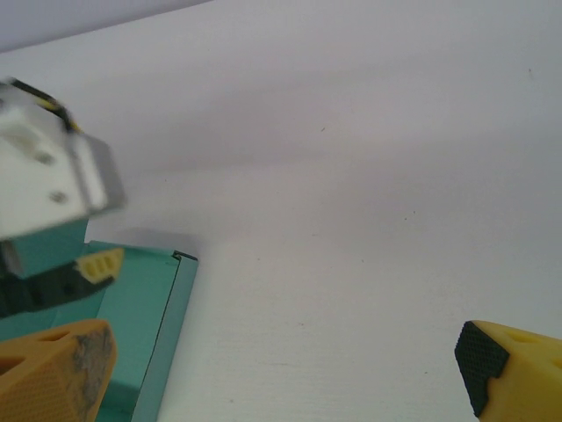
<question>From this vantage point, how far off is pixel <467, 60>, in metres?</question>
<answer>0.349 metres</answer>
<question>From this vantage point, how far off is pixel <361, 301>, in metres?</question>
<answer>0.285 metres</answer>
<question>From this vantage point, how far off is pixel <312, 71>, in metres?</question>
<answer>0.400 metres</answer>
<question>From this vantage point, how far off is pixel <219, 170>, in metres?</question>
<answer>0.379 metres</answer>
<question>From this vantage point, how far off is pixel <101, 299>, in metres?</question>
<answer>0.352 metres</answer>
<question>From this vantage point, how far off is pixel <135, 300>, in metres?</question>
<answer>0.341 metres</answer>
